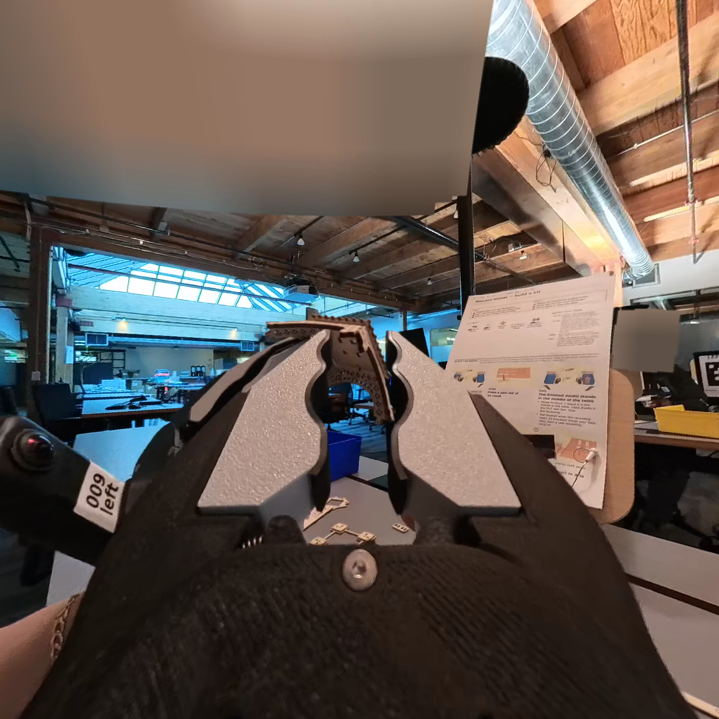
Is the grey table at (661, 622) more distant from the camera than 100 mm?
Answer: yes
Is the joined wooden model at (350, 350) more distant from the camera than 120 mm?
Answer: yes
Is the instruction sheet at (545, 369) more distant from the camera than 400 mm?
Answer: yes
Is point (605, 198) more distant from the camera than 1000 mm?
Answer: yes
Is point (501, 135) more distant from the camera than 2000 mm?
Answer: no
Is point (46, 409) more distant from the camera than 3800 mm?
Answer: no
